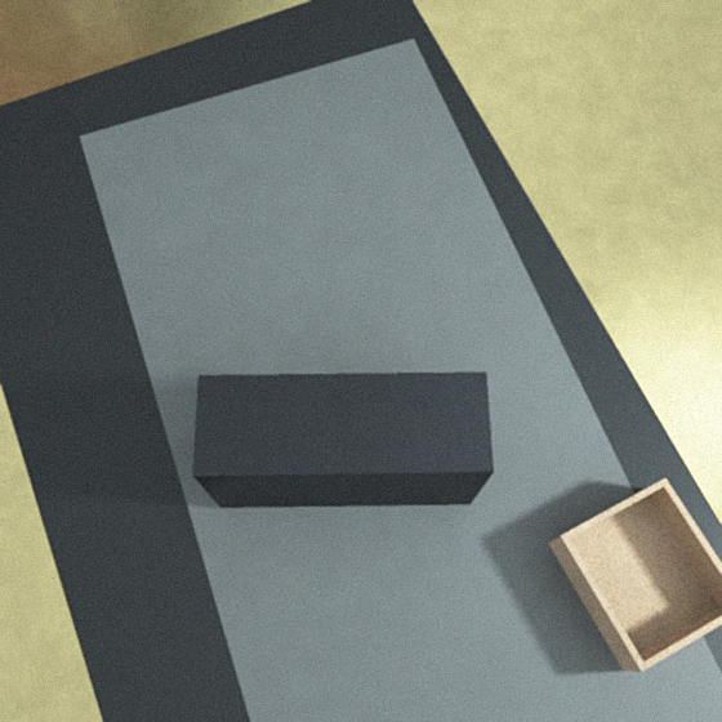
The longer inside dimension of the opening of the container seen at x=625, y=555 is 3.9 in.
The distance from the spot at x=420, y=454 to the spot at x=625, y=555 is 8.4 in.
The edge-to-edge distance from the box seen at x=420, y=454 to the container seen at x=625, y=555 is 2.7 in.
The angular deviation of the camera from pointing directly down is 20°.
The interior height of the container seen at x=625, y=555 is 1.5 in.
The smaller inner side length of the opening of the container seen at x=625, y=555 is 3.4 in.
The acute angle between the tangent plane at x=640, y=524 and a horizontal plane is 0°.
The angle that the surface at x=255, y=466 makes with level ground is 0°.
